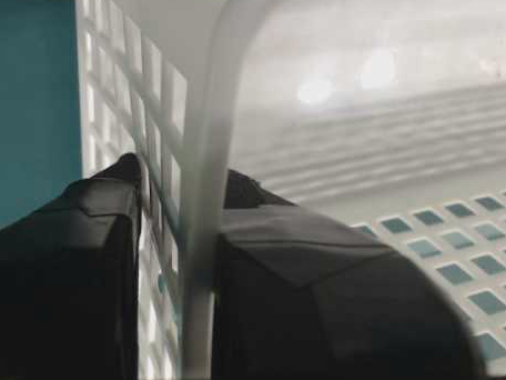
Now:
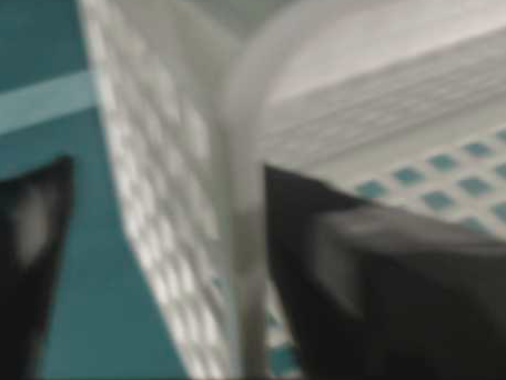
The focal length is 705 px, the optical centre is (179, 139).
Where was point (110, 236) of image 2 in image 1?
out of view
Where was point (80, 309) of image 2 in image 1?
out of view
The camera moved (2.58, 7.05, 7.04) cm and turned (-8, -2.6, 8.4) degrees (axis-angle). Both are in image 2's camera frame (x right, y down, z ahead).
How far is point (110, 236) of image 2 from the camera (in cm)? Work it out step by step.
In image 1: out of view, so can't triangulate
Estimated depth ~ 26.7 cm
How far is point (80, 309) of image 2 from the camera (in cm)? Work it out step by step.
In image 1: out of view, so can't triangulate
Estimated depth ~ 28.1 cm
